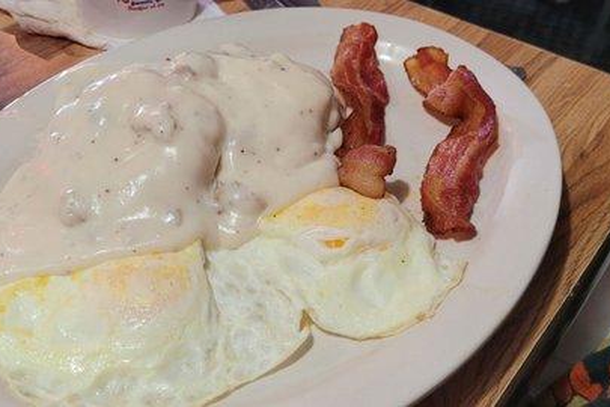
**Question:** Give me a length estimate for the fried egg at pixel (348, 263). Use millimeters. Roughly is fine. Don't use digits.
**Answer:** one hundred four millimetres

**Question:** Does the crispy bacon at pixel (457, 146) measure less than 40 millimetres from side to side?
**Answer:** yes

